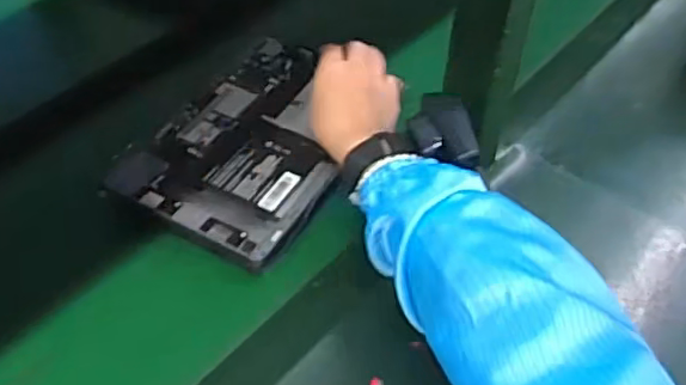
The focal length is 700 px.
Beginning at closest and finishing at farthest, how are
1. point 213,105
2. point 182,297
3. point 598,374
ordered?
point 598,374
point 182,297
point 213,105

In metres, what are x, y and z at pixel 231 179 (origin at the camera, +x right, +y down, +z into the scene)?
(-0.094, -0.011, 0.583)

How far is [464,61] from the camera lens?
0.515 metres

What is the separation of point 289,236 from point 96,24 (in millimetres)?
608

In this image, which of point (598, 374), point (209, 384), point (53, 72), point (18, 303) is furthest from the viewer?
point (53, 72)

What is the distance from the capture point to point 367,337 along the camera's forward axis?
0.509 metres

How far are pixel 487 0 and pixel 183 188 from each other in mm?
281

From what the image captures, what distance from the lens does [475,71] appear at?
1.678ft

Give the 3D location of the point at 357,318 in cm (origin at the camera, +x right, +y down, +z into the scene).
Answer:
(1.1, 9.4, 51.7)

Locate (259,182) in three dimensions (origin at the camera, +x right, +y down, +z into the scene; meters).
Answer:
(-0.069, -0.008, 0.580)

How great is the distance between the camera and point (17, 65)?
3.011ft

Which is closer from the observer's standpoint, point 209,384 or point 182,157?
point 209,384

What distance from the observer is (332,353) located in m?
0.498

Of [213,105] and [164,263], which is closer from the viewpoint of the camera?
[164,263]

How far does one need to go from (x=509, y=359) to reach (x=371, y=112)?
26.9cm

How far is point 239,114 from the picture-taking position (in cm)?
64.2

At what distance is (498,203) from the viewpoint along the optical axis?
17.15 inches

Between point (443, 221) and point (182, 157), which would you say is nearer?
point (443, 221)

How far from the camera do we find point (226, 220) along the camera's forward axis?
0.554 m

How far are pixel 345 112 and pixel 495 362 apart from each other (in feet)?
0.878

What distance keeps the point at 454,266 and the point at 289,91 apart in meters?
0.322

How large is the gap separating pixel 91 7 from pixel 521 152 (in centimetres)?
67.7

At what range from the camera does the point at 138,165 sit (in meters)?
0.587
